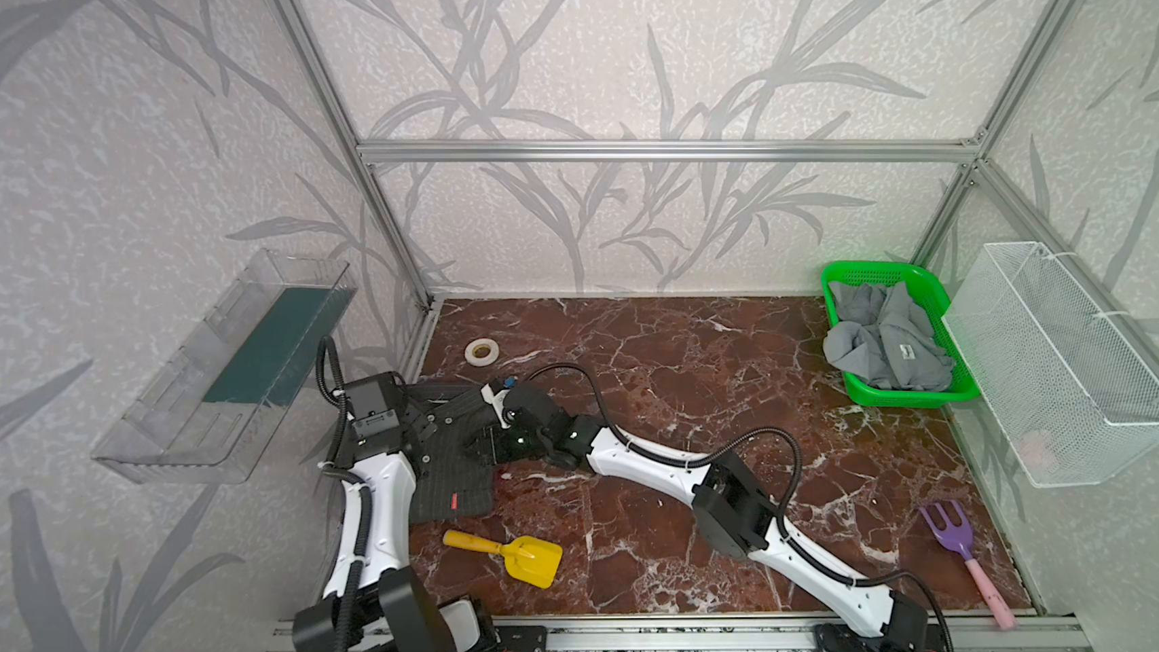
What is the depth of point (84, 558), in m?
0.52
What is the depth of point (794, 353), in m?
1.14
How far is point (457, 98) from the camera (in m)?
0.91
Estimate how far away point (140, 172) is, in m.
0.58
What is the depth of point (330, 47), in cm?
84.0
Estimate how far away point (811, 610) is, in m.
0.80
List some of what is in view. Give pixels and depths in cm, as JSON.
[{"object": "green plastic basket", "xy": [893, 344], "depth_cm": 104.8}, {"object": "white tape roll", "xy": [483, 352], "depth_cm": 114.2}]
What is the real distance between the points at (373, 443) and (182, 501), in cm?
27.8
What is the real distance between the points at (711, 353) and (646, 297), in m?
0.23
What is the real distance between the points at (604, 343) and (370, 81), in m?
0.67
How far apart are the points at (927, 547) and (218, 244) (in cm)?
119.4
